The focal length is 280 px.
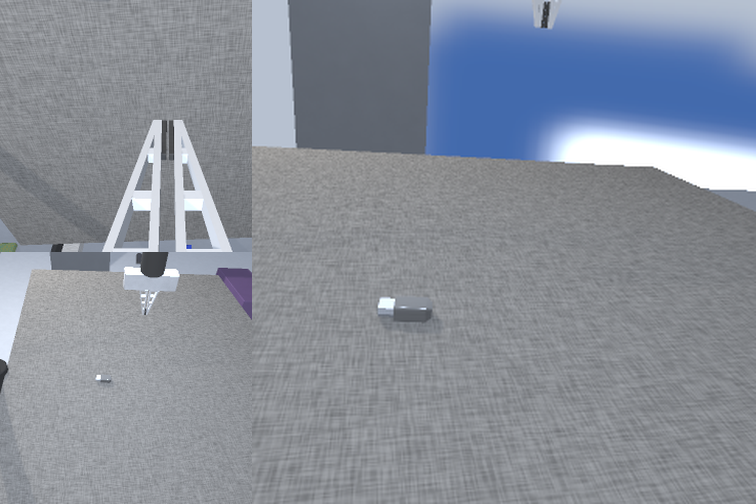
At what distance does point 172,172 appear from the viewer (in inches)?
23.93

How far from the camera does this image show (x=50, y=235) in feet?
2.75

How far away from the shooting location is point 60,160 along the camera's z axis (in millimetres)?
612

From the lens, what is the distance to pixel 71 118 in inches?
20.73

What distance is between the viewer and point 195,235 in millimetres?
788
